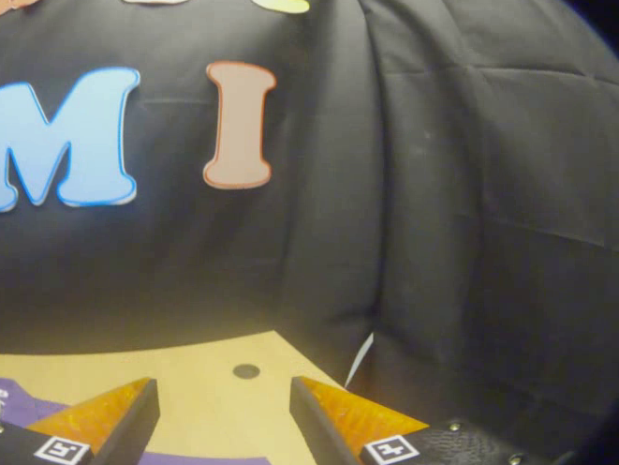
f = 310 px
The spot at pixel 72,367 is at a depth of 41 centimetres.
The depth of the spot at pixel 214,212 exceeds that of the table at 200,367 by 10 centimetres.
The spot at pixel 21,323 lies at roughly 39 centimetres from the camera.
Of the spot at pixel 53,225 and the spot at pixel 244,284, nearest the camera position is the spot at pixel 53,225.
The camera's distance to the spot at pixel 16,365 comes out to 34 centimetres.
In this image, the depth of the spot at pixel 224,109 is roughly 60 centimetres.
